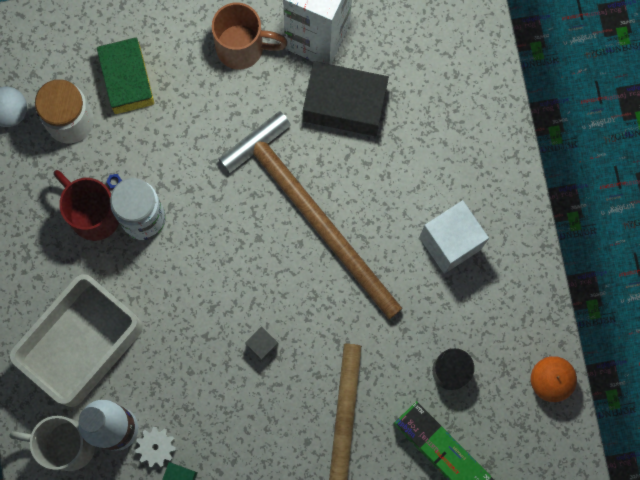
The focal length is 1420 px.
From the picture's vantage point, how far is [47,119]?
6.266ft

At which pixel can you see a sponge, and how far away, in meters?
(125, 75), 1.985 meters

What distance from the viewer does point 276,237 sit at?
198.7cm

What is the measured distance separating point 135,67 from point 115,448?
0.530 metres

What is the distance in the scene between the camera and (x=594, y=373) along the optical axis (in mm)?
2619

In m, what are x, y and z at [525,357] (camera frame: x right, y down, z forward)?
(0.284, 0.162, 1.960)

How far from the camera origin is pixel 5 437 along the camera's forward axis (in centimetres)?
193.4

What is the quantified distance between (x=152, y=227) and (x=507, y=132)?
20.52 inches

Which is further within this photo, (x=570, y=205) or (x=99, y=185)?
(x=570, y=205)

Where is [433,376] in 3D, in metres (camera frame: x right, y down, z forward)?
(0.156, 0.188, 1.950)

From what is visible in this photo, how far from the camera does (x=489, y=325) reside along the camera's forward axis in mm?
1968

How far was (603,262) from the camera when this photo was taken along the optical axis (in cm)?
265.6

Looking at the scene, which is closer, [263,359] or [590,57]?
[263,359]

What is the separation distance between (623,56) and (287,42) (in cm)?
97.9

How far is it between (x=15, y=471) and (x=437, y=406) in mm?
582

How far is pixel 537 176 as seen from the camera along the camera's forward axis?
2.007 m

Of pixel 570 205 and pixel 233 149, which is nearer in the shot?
pixel 233 149

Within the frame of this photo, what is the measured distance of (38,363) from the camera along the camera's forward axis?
1.949 m
